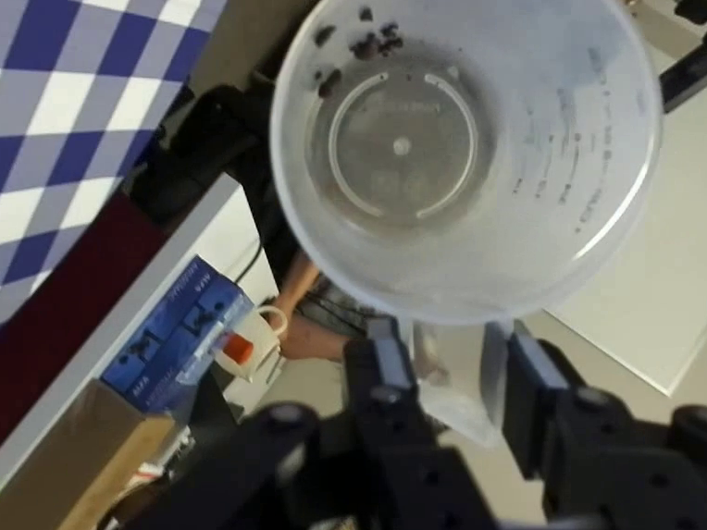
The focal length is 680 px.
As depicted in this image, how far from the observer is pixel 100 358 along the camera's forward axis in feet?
2.31

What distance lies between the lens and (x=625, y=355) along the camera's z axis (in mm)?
2874

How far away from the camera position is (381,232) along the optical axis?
190mm

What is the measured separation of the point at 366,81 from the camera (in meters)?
0.17

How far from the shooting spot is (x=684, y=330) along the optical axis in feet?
9.54

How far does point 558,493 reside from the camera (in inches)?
4.61

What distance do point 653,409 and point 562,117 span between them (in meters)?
3.01

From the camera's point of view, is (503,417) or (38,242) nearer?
(503,417)

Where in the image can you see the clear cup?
(468, 137)

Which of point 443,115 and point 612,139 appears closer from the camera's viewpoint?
point 612,139

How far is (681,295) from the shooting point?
9.639 ft

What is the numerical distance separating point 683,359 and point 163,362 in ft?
8.79

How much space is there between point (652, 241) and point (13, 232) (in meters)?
2.96

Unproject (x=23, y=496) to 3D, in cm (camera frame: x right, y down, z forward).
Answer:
(-34.6, 24.3, 68.9)

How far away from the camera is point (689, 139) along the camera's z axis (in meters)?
3.08

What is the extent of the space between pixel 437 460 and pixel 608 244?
0.08m

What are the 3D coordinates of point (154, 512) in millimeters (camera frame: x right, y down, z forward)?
(-28, 35, 94)

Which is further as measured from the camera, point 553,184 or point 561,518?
point 553,184
